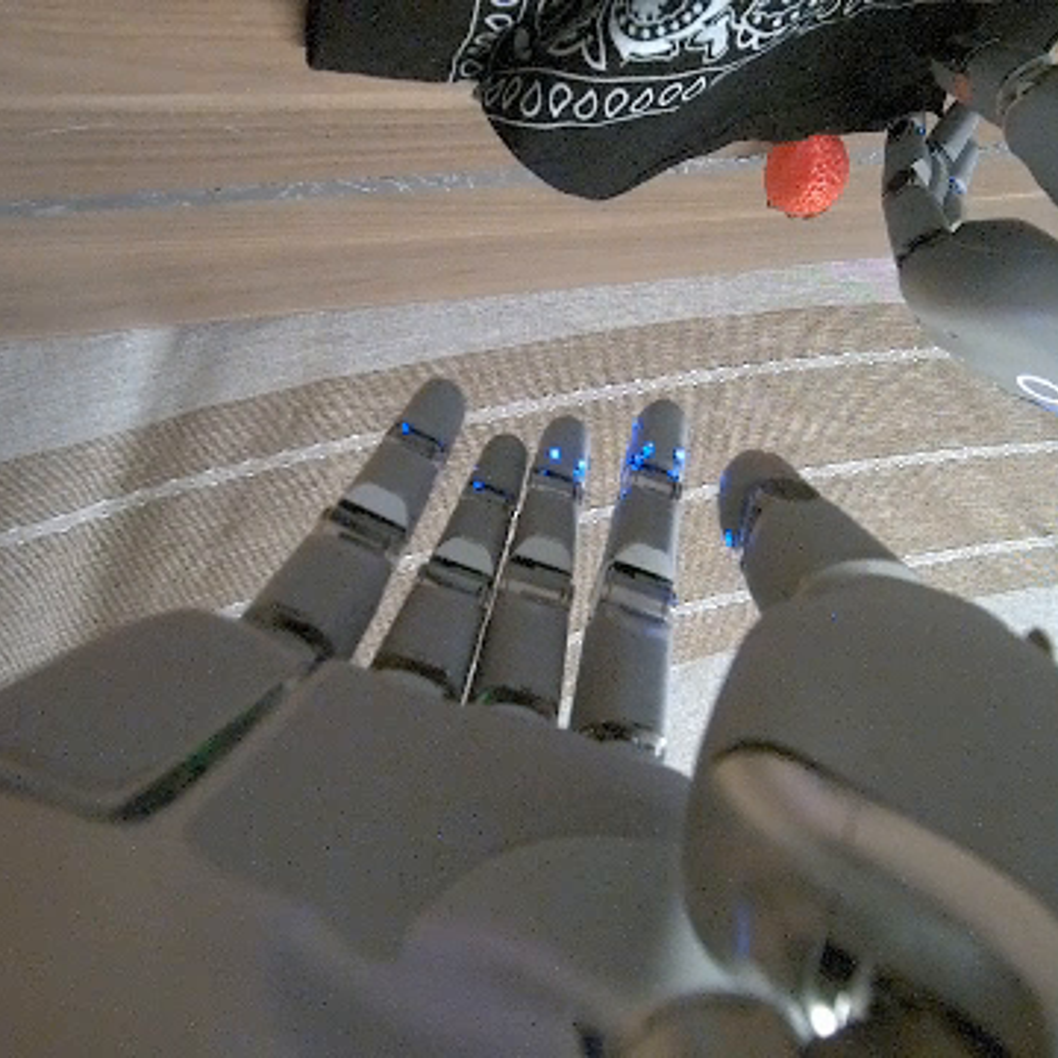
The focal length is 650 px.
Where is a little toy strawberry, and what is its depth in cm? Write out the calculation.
Location: (803, 177)
Edges: (765, 176), (847, 176)
Size in the image = 847 − 765 = 82 px
Real size ≈ 4.2 cm
Depth = focal length × real size ÷ size in the image = 650 × 4.2 ÷ 82 = 33.3 cm
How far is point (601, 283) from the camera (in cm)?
62.5
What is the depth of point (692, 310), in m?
0.662
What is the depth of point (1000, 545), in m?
0.801
